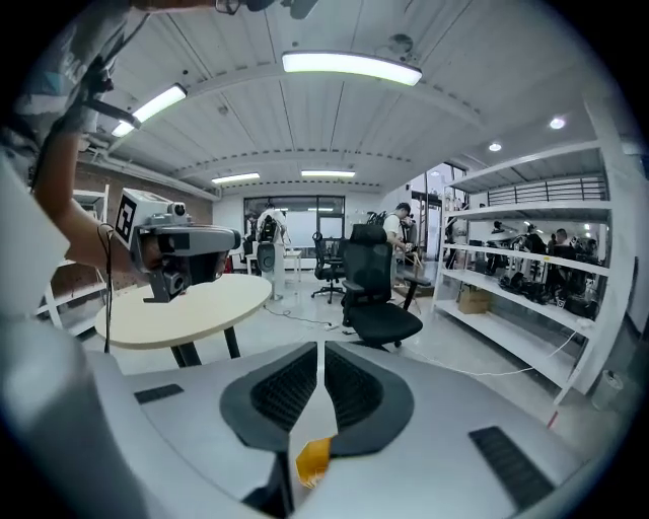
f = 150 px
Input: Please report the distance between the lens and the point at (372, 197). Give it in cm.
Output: 508 centimeters
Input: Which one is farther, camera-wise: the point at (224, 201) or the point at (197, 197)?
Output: the point at (224, 201)
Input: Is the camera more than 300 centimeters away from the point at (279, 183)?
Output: yes
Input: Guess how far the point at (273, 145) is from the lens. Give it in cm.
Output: 259 centimeters
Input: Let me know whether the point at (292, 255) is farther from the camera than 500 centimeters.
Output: no
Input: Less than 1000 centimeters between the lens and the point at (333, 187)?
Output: yes
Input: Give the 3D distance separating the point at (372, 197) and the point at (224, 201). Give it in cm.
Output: 533 centimeters
